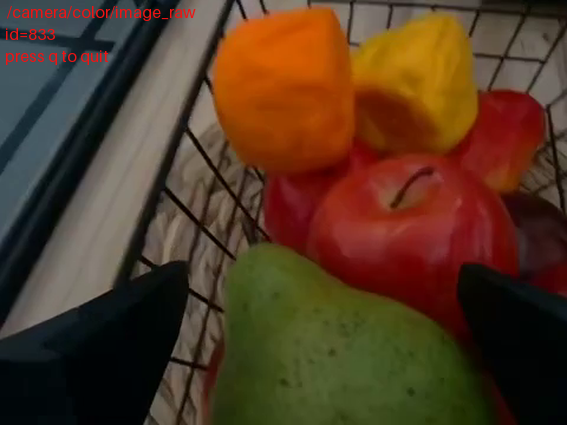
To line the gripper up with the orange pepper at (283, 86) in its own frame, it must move 5 cm up.
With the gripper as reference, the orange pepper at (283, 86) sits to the left.
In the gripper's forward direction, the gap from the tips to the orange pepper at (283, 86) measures 6 cm.
